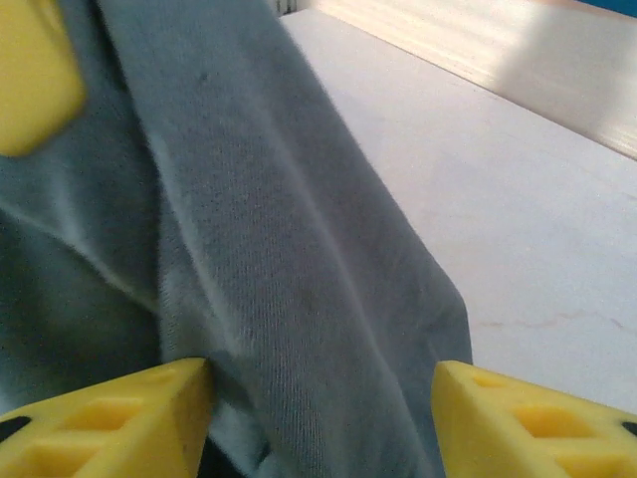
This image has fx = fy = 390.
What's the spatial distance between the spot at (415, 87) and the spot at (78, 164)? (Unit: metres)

0.544 m

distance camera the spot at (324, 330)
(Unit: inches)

3.2 in

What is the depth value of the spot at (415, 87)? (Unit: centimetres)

53.7 cm

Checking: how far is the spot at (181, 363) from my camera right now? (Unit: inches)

3.4 in

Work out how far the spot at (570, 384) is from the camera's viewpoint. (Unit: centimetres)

27.5 cm

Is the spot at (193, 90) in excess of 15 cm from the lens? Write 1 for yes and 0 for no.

0

